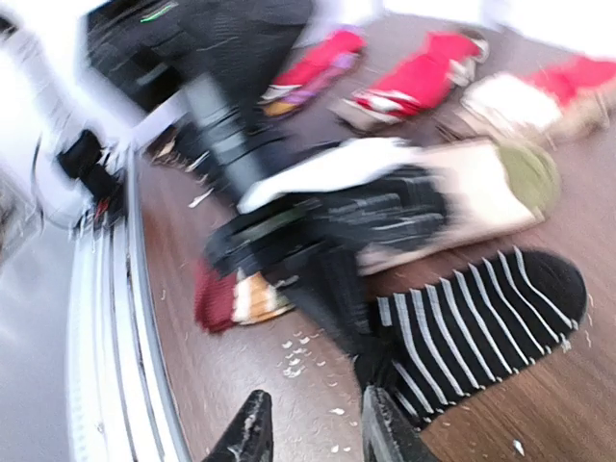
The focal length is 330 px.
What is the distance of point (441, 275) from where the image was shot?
215mm

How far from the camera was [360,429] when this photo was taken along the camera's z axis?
16.7 cm

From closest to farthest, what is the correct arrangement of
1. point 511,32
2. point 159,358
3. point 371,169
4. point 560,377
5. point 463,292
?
1. point 371,169
2. point 560,377
3. point 463,292
4. point 159,358
5. point 511,32

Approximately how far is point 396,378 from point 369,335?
3.1 centimetres

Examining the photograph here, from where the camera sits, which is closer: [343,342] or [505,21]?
[343,342]

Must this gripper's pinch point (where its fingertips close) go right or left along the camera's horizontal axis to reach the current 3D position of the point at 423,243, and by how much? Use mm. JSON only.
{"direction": "right", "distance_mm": 35}

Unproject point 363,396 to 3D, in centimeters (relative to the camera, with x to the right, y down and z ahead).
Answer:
(3.1, 10.1, 17.8)

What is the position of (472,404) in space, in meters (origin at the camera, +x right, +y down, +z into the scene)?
(0.091, 0.101, 0.153)

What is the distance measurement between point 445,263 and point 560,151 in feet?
0.559

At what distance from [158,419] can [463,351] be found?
0.230 m

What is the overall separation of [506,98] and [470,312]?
0.233 metres

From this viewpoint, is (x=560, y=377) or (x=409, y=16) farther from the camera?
(x=409, y=16)

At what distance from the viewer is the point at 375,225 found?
10.6 centimetres

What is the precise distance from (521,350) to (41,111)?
54.6 centimetres

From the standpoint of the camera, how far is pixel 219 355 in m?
0.234

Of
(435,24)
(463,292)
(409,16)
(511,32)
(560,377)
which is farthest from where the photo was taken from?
(409,16)

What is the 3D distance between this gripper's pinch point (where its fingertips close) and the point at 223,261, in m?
0.082

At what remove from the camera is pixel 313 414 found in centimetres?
18.3

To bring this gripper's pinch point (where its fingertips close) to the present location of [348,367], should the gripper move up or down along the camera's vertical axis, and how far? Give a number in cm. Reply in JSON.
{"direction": "down", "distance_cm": 3.4}

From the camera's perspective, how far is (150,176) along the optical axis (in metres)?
0.499

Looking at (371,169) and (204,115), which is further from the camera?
(204,115)

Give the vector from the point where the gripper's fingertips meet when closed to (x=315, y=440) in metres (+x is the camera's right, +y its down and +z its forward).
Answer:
(0.000, 0.074, 0.079)

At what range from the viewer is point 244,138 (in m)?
0.173

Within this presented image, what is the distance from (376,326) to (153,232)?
31.0cm

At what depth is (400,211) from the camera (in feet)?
0.328

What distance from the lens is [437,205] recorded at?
0.335 ft

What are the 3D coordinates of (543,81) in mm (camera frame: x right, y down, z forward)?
(264, -168, 283)
